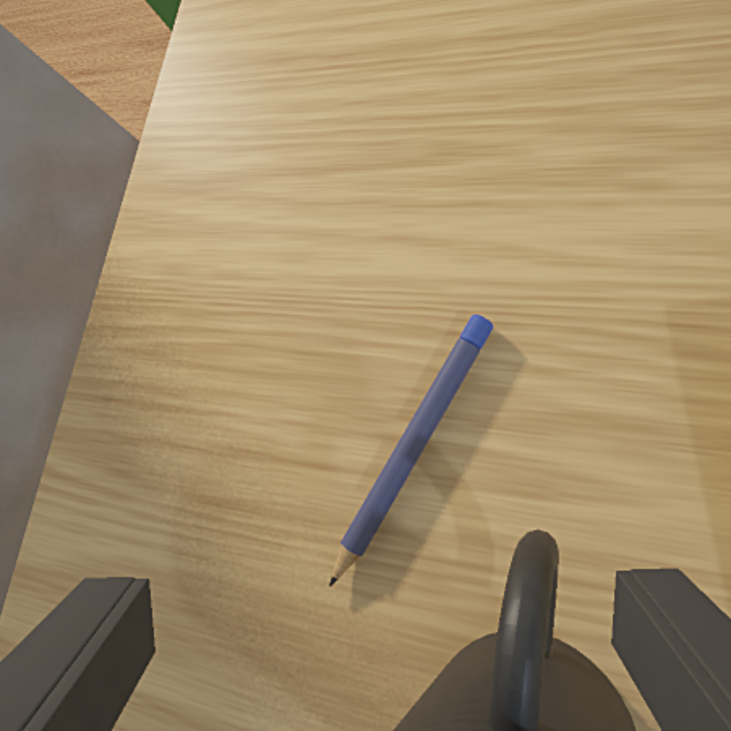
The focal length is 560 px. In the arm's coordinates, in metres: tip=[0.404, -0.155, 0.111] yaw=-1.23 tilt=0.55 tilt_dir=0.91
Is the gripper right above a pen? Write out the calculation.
Pen: pixel (412, 444)
Going straight down, the gripper lands at: (485, 556)
Offset right in the image: about -0.025 m
Offset up in the image: about 0.042 m
Image right, in the arm's axes = (cos(yaw), sin(yaw)) = (cos(-1.23), sin(-1.23)) = (0.334, -0.942)
Image up, in the arm's axes = (-sin(yaw), cos(yaw)) = (0.942, 0.334)
Move = offset right * image right + offset up * image up = -0.025 * (0.334, -0.942) + 0.042 * (0.942, 0.334) = (0.031, 0.038) m
Goal = tip + move = (0.404, -0.155) + (0.031, 0.038) = (0.435, -0.117) m
Distance to move = sqrt(0.031^2 + 0.038^2) = 0.049 m
Lined up (within 0.02 m)? 0.049 >= 0.02, so no
